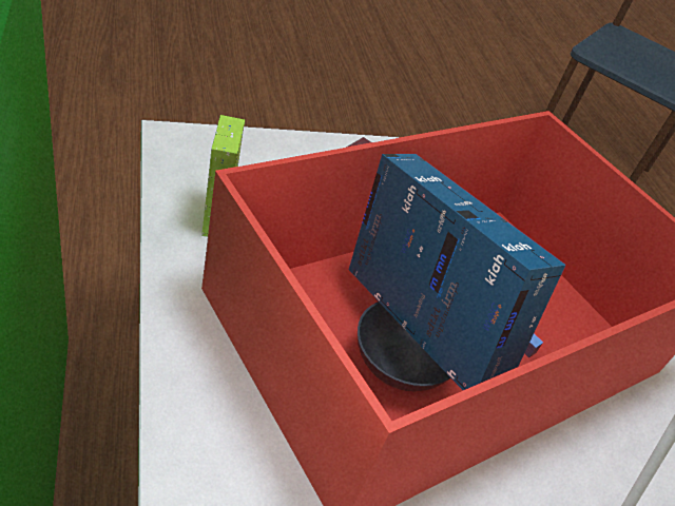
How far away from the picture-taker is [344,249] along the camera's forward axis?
1.117m

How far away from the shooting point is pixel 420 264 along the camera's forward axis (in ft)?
2.946

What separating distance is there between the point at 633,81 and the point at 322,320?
199.6 centimetres

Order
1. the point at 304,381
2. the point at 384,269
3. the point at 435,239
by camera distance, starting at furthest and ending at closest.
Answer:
the point at 384,269, the point at 435,239, the point at 304,381

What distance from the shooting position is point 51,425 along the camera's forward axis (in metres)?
1.339

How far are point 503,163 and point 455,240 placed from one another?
0.398 m

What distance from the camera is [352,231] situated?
3.591 feet

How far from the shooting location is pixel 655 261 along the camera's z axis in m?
1.045

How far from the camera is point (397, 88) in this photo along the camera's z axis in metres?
2.885

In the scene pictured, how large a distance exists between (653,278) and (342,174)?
1.640ft

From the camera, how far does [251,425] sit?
873 mm

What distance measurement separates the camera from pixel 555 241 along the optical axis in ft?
3.943

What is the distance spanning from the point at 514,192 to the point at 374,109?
5.087 ft

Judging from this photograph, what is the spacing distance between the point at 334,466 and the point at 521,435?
0.950 ft

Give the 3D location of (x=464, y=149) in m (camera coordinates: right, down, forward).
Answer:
(0.200, -0.163, 1.095)

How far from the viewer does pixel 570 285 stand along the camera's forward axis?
119.3 centimetres

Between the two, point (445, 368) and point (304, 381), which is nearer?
point (304, 381)

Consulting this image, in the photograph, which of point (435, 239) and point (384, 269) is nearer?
point (435, 239)

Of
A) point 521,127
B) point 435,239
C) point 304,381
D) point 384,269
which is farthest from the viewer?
point 521,127

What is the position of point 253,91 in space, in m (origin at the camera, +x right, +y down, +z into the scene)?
(-0.317, -0.613, 2.635)

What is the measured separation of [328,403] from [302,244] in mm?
354

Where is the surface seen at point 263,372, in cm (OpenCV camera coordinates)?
(-9.4, 15.2, 88.3)
